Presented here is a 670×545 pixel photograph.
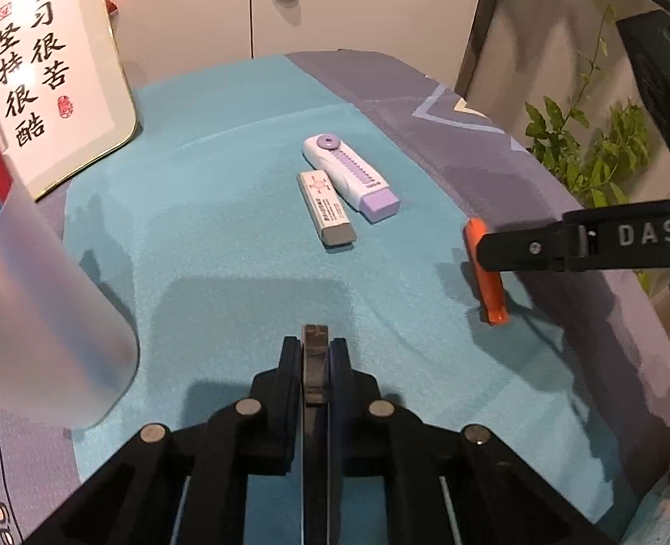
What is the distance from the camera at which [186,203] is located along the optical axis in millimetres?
168

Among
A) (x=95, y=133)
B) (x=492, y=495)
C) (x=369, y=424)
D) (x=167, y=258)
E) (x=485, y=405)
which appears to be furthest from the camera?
(x=95, y=133)

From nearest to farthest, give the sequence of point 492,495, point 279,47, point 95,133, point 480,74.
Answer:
point 492,495 < point 95,133 < point 279,47 < point 480,74

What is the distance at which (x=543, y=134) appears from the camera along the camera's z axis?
0.415 metres

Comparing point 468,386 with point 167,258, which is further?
point 167,258

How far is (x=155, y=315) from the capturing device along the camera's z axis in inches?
5.06

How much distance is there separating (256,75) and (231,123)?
0.369 ft

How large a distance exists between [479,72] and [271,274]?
0.875 meters

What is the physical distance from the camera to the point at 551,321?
0.147m

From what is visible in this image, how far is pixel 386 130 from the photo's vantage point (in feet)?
0.767

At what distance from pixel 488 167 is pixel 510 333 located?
0.147 m

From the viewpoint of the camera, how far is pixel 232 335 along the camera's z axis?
0.128m

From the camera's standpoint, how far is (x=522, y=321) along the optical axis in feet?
0.478

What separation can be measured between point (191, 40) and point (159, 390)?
21.69 inches

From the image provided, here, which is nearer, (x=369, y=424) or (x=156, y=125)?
(x=369, y=424)

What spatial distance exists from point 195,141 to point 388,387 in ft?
0.688

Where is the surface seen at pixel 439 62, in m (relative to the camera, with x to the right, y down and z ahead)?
(0.266, -0.517, 0.612)

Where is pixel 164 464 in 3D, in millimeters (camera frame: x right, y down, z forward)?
(-39, 45, 55)

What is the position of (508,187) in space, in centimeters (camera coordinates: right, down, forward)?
(13.9, -6.7, 21.4)

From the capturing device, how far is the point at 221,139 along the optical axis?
207 millimetres

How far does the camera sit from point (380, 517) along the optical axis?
0.090 meters

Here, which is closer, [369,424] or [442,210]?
[369,424]

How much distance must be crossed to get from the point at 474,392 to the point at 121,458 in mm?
134
